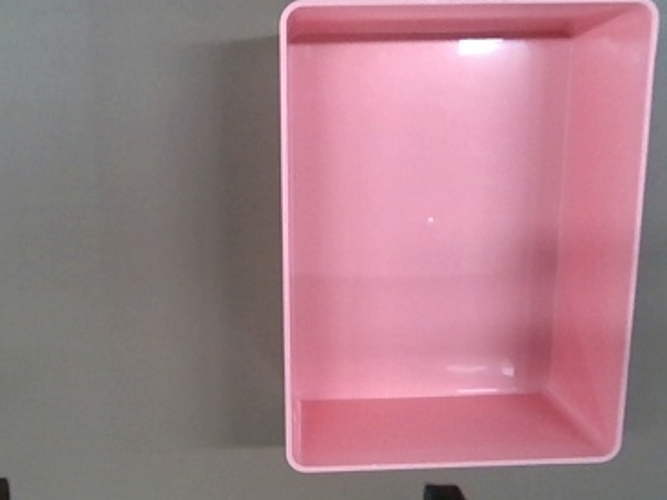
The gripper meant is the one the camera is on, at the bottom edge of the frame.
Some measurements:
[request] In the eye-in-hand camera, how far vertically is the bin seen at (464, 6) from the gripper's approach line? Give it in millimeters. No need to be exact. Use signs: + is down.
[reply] -177
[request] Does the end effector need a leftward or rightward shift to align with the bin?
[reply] right
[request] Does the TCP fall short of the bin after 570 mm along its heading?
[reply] No.
